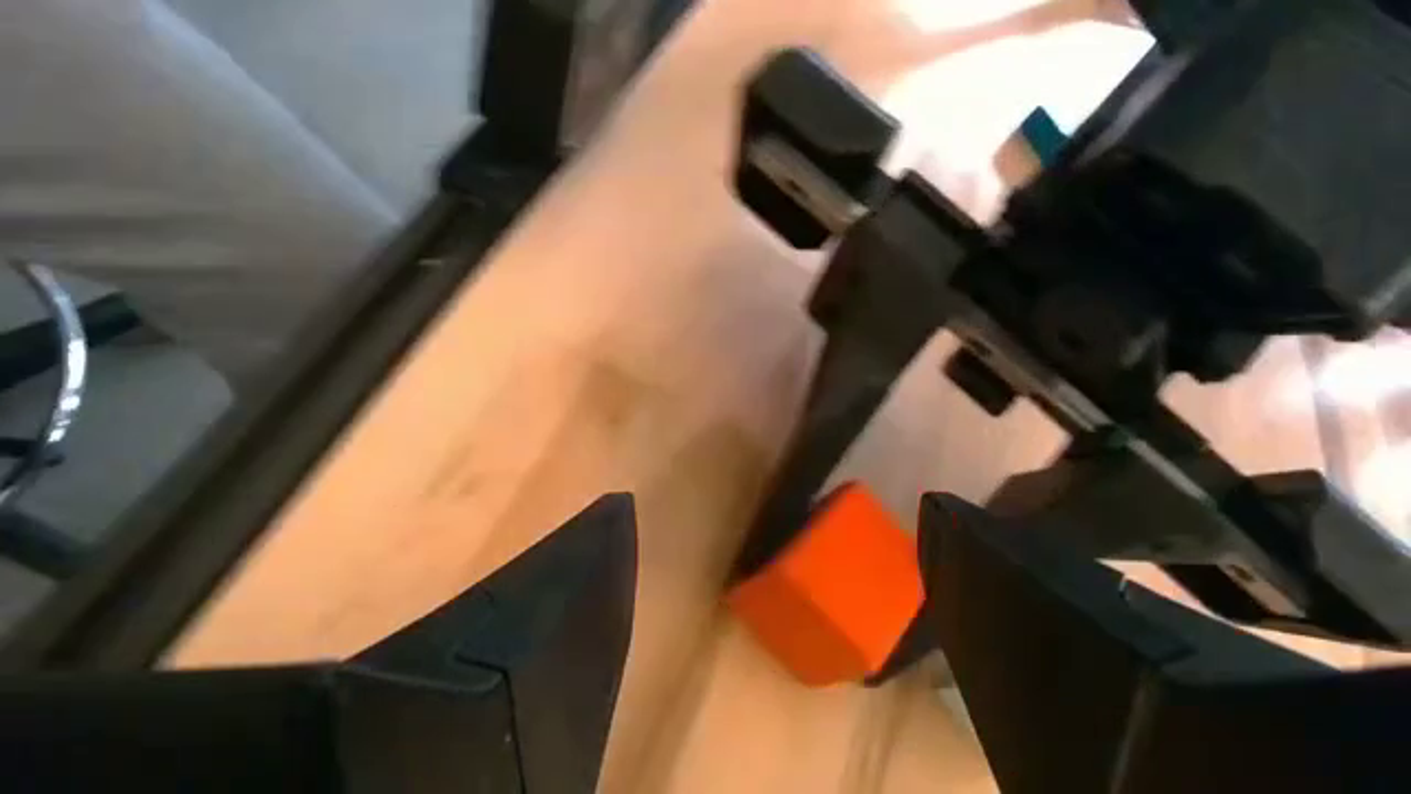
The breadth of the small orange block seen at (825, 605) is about four centimetres.
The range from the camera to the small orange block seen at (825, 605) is fifteen centimetres.
